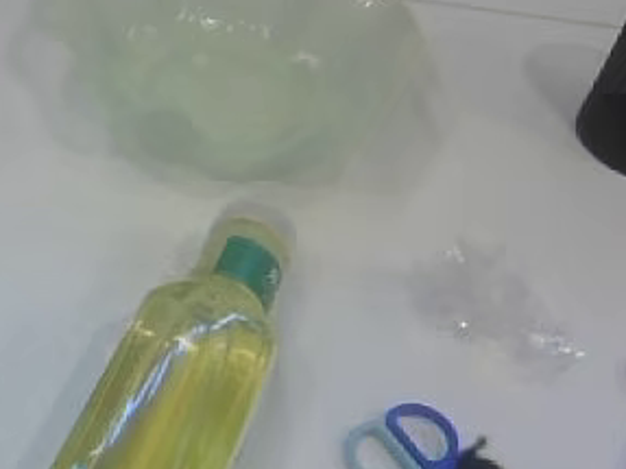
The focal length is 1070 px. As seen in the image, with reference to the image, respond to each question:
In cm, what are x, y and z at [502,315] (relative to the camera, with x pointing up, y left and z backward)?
(-4.0, -9.3, -54.7)

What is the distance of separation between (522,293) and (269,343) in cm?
17.1

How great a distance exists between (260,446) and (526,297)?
0.173 metres

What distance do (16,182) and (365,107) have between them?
0.636 ft

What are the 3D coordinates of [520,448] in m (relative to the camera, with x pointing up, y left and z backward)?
(-0.095, -0.091, -0.490)

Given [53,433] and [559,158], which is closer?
[53,433]

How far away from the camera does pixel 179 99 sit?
0.600 metres

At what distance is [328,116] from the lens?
594 mm

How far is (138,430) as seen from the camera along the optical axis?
15.03 inches

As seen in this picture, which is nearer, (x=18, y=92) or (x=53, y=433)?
(x=53, y=433)

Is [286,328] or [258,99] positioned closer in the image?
[286,328]

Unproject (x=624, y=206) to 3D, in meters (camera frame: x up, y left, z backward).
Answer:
(0.016, -0.173, -0.629)

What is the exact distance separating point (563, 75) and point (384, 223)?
207mm

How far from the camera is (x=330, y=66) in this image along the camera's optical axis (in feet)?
2.035

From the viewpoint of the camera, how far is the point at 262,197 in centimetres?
57.1

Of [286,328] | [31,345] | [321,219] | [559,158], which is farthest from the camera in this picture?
[559,158]

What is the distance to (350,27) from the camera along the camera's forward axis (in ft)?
2.022

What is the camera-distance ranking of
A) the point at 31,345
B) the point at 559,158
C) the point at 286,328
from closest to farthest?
1. the point at 31,345
2. the point at 286,328
3. the point at 559,158

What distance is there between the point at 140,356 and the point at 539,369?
21.0 centimetres

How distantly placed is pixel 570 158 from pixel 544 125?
0.031m

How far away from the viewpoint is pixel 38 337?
18.59 inches

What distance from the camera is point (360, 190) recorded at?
59.0cm

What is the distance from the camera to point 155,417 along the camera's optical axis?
388 millimetres
